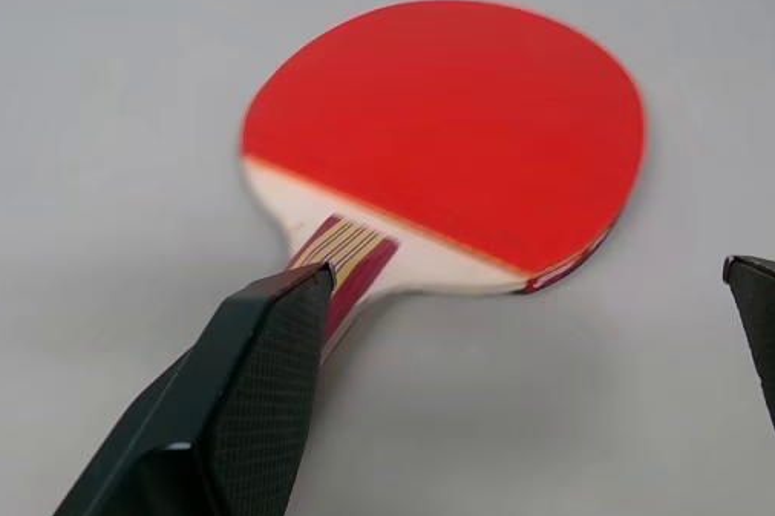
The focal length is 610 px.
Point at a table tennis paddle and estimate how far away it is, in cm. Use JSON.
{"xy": [443, 187], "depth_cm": 21.6}
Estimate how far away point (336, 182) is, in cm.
21.4
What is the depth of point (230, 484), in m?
0.063
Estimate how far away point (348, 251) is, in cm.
19.4
